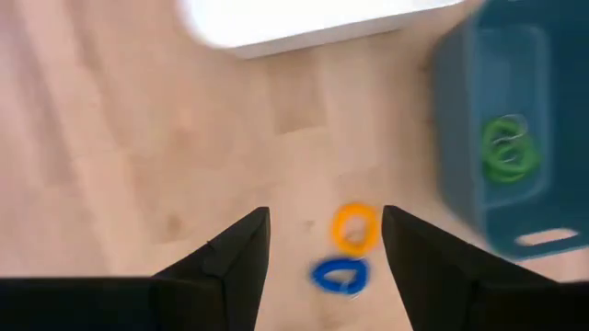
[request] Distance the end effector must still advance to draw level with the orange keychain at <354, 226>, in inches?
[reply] 6.2 in
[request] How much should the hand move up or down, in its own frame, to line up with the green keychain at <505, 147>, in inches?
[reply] down by 1.1 in
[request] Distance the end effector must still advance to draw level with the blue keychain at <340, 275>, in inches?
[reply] 5.7 in
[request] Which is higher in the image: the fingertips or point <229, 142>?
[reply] point <229, 142>
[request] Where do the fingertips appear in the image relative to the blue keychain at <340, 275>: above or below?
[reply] above
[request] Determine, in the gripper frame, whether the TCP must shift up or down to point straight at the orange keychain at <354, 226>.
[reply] down
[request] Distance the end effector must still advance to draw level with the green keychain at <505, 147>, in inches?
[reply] 7.0 in
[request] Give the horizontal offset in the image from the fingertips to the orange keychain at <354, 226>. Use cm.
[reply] right by 4.8 cm
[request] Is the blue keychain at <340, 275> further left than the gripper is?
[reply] nope
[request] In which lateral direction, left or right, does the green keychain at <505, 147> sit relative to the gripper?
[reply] right
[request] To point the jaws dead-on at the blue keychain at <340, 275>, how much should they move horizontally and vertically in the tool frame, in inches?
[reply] right by 1.3 in and down by 5.9 in
